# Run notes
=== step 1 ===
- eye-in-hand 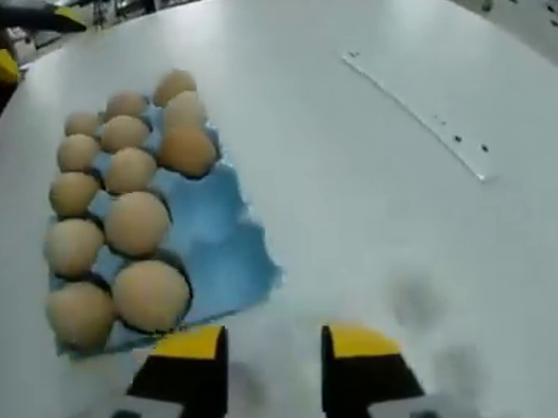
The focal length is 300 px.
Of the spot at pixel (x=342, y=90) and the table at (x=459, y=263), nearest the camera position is the table at (x=459, y=263).
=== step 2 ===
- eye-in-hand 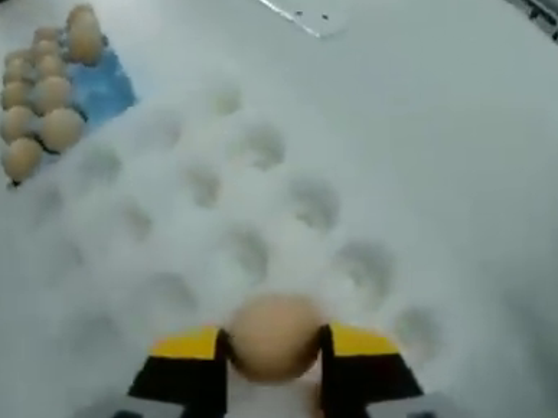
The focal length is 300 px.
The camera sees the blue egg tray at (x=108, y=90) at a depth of 9 in.
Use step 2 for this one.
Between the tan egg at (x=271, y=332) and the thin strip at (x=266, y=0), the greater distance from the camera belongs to the thin strip.
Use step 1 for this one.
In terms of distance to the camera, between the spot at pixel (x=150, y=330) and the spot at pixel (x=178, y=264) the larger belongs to the spot at pixel (x=178, y=264).
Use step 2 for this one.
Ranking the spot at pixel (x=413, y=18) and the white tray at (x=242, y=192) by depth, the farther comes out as the spot at pixel (x=413, y=18).
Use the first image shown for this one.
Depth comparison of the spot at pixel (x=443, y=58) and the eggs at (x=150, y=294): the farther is the spot at pixel (x=443, y=58).
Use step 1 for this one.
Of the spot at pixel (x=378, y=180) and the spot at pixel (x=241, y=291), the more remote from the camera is the spot at pixel (x=378, y=180).
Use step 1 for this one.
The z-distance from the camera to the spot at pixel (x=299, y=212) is 9 in.
